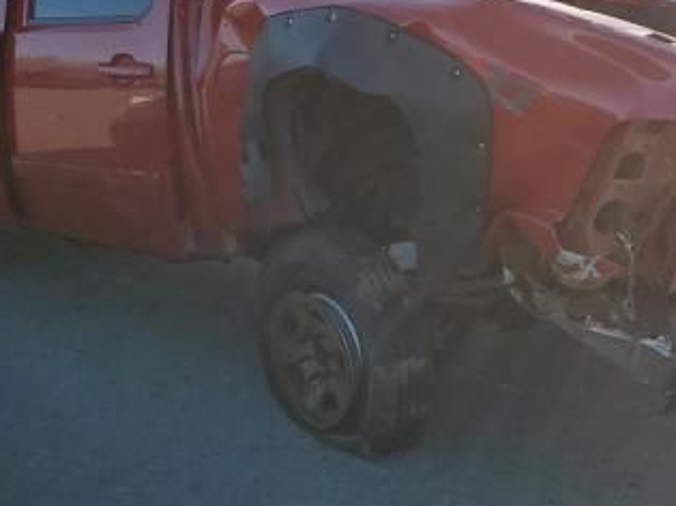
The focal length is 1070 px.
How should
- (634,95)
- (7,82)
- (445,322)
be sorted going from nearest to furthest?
(634,95)
(445,322)
(7,82)

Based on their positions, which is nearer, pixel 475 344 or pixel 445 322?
pixel 445 322

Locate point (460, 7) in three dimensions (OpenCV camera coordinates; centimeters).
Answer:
(36, -71, 306)

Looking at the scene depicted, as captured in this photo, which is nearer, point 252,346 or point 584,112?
point 584,112

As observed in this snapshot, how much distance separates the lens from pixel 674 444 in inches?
151

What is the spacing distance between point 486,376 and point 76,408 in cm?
161

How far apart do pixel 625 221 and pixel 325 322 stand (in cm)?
109

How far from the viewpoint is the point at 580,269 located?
2.95m

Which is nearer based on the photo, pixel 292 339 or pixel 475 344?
pixel 292 339

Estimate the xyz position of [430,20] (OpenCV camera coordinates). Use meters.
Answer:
(0.27, -0.68, 3.08)

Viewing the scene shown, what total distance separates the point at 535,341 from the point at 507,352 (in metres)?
0.19

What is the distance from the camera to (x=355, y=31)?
3222mm

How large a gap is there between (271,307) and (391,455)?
2.13 ft

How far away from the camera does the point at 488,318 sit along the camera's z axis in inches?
145

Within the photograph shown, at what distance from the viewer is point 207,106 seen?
3856mm

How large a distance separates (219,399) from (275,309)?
1.92ft

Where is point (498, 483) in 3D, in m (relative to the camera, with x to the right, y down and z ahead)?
(0.52, 0.74, 3.56)

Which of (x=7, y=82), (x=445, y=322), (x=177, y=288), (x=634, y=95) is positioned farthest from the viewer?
(x=177, y=288)

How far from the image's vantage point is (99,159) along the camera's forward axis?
4274 mm

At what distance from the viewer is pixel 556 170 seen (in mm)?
2921

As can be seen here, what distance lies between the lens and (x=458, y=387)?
4.27 metres

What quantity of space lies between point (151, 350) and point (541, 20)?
2444mm

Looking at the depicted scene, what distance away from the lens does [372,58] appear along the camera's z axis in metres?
3.19
